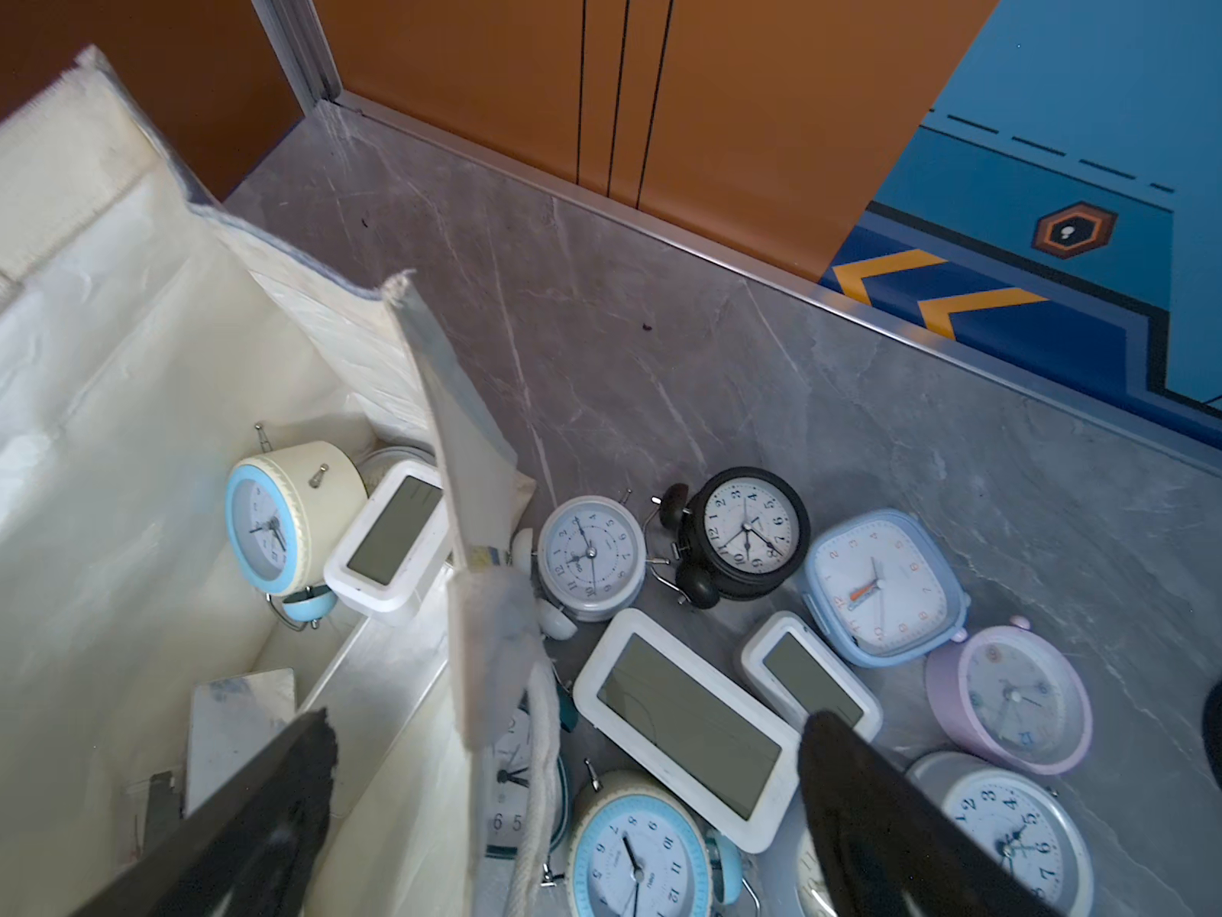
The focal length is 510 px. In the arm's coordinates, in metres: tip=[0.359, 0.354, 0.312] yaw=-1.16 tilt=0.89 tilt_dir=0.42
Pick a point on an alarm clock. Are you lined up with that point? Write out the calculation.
Alarm clock: at (884, 594)
Spot straight below the gripper: (571, 710)
Offset right in the image ≈ 0.221 m
Offset up in the image ≈ 0.072 m
Image right, in the arm's axes = (cos(yaw), sin(yaw)) = (cos(-1.16), sin(-1.16)) = (0.399, -0.917)
Image up, in the arm's axes = (-sin(yaw), cos(yaw)) = (0.917, 0.399)
Move = offset right * image right + offset up * image up = 0.221 * (0.399, -0.917) + 0.072 * (0.917, 0.399) = (0.154, -0.174) m
Target = tip + move = (0.359, 0.354) + (0.154, -0.174) = (0.513, 0.180) m
Length of the move = sqrt(0.154^2 + (-0.174)^2) = 0.232 m
Lined up (within 0.02 m)? 0.232 >= 0.02, so no
